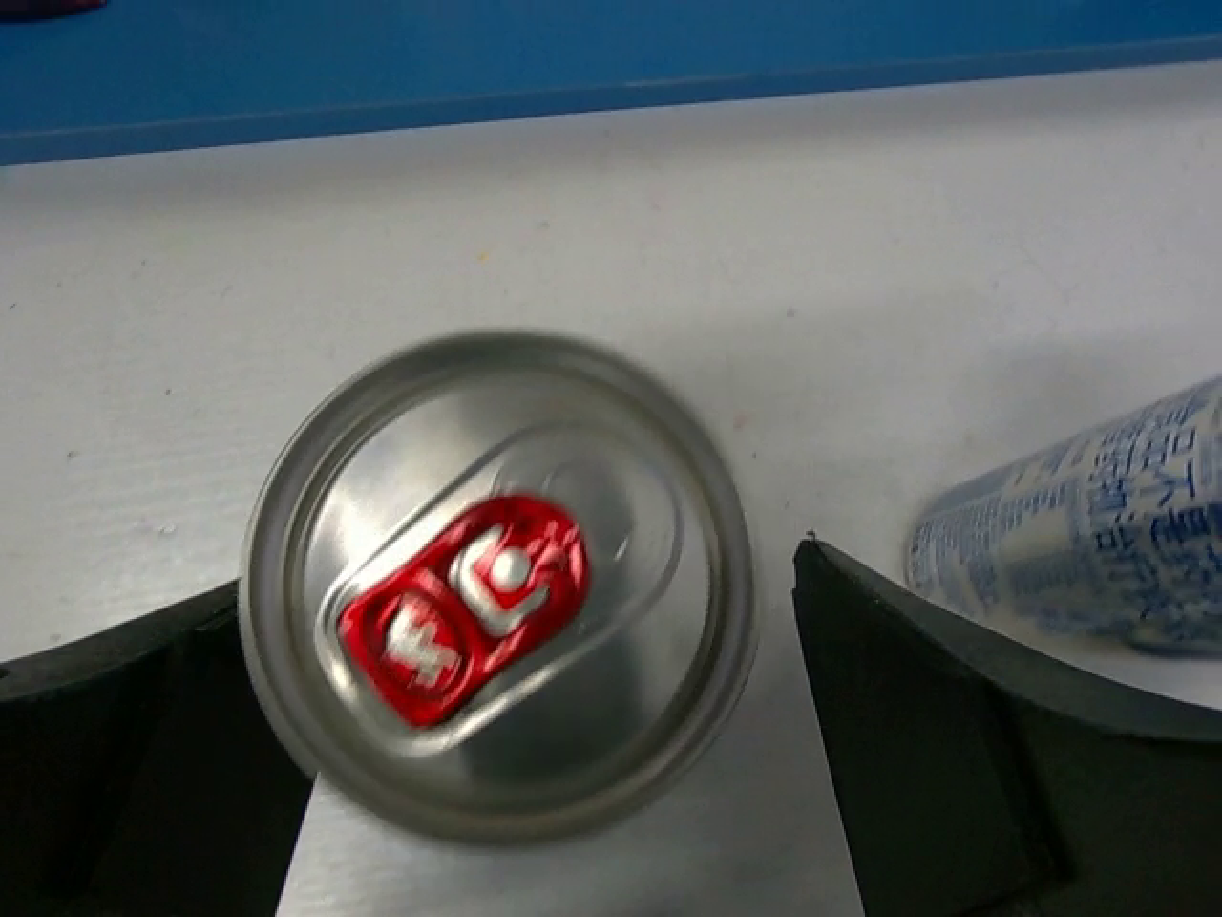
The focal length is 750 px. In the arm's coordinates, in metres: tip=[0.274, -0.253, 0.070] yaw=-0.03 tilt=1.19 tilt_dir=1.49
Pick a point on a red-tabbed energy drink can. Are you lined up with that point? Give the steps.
Red-tabbed energy drink can: at (499, 583)
Spot straight below the gripper: (578, 552)
Gap right in the image ≈ -0.015 m
Gap up in the image ≈ -0.016 m
Image right, in the arm's axes = (cos(yaw), sin(yaw)) = (cos(-0.03), sin(-0.03)) = (1.000, -0.030)
Image up, in the arm's axes = (-sin(yaw), cos(yaw)) = (0.030, 1.000)
Move = gap right · image right + gap up · image up = -0.015 · (1.000, -0.030) + (-0.016) · (0.030, 1.000) = (-0.015, -0.016) m
Target = tip + move = (0.274, -0.253) + (-0.015, -0.016) = (0.259, -0.269) m
Distance to move = √((-0.015)² + (-0.016)²) = 0.022 m
Lined up (within 0.02 m)? 0.022 ≥ 0.02, so no
